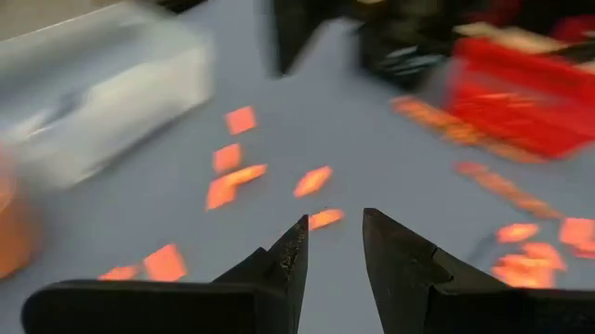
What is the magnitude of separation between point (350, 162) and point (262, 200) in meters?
0.097

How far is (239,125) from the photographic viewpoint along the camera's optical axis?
1.038 ft

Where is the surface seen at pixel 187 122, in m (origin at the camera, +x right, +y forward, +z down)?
(-0.117, 0.313, -0.049)

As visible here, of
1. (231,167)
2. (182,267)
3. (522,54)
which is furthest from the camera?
(522,54)

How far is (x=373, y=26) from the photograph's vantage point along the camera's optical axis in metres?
0.398

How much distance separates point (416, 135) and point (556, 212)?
14.7 centimetres

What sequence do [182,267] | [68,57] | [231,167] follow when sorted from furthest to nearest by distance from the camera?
[68,57], [231,167], [182,267]

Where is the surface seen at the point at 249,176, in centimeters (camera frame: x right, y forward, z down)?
(-4.5, 27.0, 0.6)

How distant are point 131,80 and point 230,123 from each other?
13.6cm

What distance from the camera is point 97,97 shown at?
322 millimetres

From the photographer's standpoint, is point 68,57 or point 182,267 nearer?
point 182,267

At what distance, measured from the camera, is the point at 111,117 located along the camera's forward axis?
24.4cm

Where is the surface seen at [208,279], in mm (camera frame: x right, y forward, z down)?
(-66, 216, 80)

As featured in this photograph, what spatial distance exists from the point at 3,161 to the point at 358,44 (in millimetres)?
352

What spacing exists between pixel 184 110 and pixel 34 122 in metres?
0.140

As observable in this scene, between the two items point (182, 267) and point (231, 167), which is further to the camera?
point (231, 167)

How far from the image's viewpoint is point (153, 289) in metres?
0.035

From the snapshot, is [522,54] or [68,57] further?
[522,54]

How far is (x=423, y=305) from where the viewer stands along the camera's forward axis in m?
0.062

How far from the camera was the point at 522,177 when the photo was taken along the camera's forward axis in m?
0.306

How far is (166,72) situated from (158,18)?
107mm

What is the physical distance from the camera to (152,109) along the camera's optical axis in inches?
10.92

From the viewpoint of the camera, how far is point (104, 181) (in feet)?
0.853
